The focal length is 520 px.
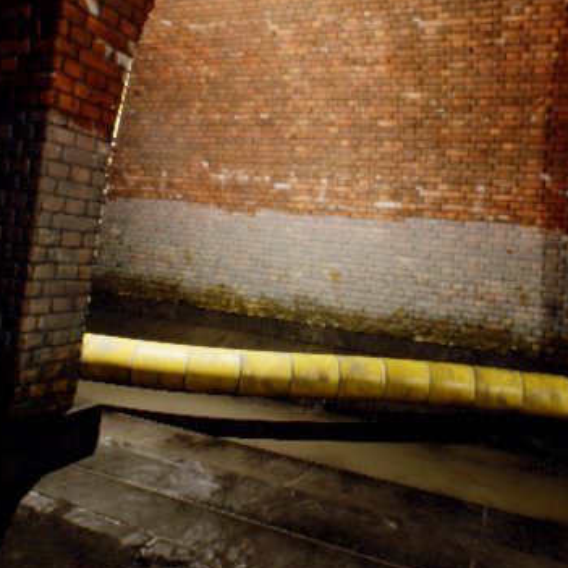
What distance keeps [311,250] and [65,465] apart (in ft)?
16.5

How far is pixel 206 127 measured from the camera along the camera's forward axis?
26.2 ft

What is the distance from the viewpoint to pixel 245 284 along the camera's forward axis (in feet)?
26.3

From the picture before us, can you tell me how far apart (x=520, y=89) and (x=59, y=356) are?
18.6 feet

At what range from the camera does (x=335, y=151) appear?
7.22 m

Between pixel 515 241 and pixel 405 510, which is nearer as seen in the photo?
pixel 405 510

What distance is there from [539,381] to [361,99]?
13.5ft

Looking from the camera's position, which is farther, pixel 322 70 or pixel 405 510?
pixel 322 70

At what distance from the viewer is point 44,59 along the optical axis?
9.03ft

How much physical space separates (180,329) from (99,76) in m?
5.48

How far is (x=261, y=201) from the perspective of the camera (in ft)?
25.7

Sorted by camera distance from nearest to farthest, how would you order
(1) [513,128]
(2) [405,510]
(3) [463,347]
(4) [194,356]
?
(2) [405,510], (4) [194,356], (1) [513,128], (3) [463,347]

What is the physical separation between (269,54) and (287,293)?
11.2 feet

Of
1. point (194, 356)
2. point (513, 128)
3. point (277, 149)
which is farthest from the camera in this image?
point (277, 149)

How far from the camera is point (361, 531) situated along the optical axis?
2521mm

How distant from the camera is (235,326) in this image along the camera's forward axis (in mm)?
7978

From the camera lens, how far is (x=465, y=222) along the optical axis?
6591 millimetres

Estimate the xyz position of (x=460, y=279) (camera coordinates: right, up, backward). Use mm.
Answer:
(2330, 89, -6664)

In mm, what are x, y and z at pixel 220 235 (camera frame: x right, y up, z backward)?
(-961, 802, -8170)

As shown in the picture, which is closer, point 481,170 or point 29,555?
point 29,555

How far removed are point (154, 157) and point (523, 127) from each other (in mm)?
5704

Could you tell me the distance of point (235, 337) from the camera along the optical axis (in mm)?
7736

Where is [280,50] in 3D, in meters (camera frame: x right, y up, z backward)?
(-0.04, 3.16, -6.71)
